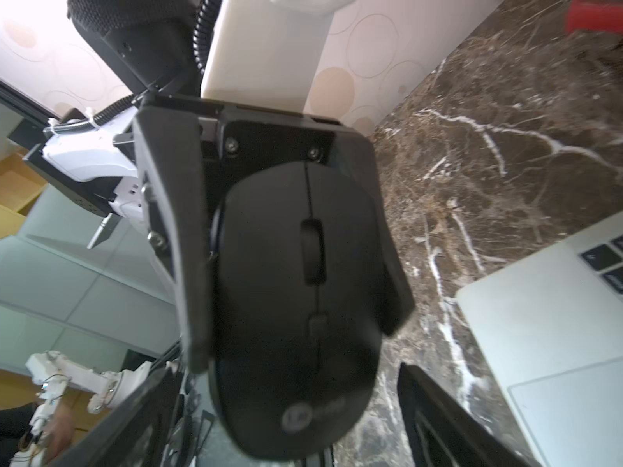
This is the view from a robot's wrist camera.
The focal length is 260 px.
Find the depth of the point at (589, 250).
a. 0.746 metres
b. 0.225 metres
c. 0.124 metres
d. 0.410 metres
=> b. 0.225 metres
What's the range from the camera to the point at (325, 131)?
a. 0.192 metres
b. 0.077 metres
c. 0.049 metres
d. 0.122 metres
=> d. 0.122 metres
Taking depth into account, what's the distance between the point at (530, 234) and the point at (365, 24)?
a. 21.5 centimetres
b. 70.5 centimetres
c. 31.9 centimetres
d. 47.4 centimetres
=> d. 47.4 centimetres
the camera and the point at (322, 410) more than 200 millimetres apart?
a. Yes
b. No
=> b. No
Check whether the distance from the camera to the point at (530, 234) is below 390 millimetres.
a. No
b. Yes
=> b. Yes
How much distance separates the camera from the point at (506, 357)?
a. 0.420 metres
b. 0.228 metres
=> b. 0.228 metres
